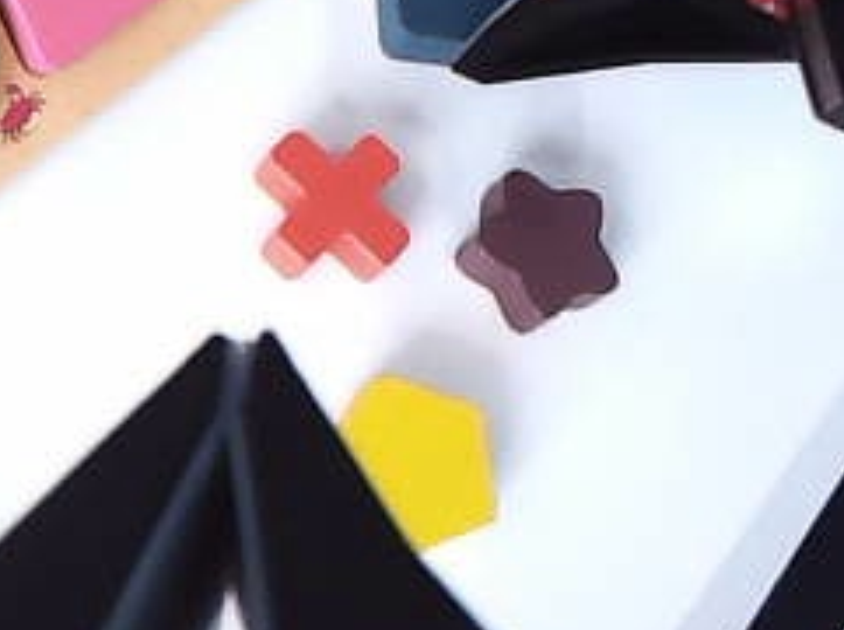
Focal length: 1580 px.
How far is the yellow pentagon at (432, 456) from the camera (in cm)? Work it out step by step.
Physical size ≈ 3.2 cm
Endpoints: (385, 380), (475, 526)
Apparent size = √((475 - 385)² + (526 - 380)²) = 172 px
Depth = focal length · physical size / apparent size = 1580 · 3.2 / 172 = 29.4 cm
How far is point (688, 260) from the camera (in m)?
0.354
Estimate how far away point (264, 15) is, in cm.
33.1
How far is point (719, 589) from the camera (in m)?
0.360
